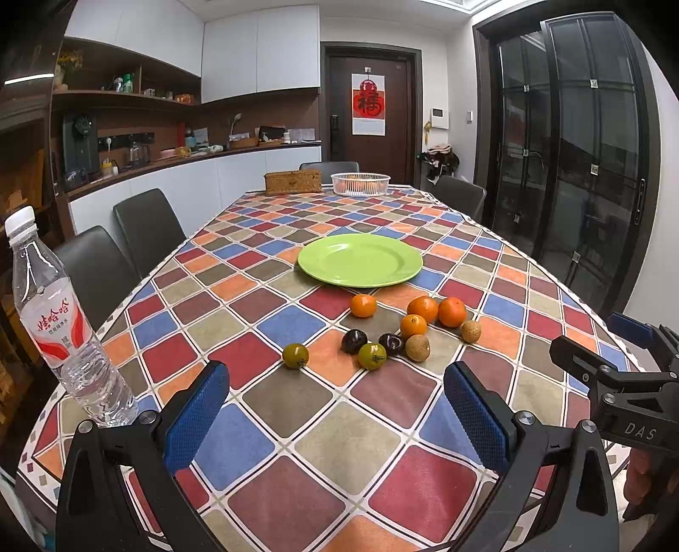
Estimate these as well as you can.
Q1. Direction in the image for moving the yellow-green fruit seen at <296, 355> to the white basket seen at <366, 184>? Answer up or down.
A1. Up.

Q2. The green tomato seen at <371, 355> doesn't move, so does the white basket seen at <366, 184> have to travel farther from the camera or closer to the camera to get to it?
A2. Closer.

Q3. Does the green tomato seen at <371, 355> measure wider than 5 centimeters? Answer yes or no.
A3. No.

